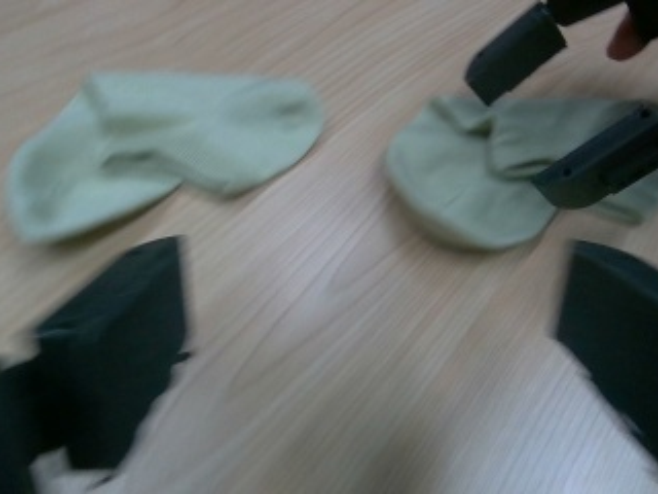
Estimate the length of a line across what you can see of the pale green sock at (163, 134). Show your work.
Actual size: about 12.9 cm
Endpoints: (12, 174), (316, 95)
Size in the image = sqrt((316 - 12)^2 + (174 - 95)^2) = 314 px
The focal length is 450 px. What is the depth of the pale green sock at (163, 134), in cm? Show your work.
Depth = focal length * actual size / size in the image = 450 * 12.9 / 314 = 18.5 cm
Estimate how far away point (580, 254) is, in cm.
8.2
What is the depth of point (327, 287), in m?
0.166
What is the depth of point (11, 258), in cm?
17.1
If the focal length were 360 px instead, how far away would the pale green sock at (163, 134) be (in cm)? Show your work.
Depth = focal length * actual size / size in the image = 360 * 12.9 / 314 = 14.8 cm
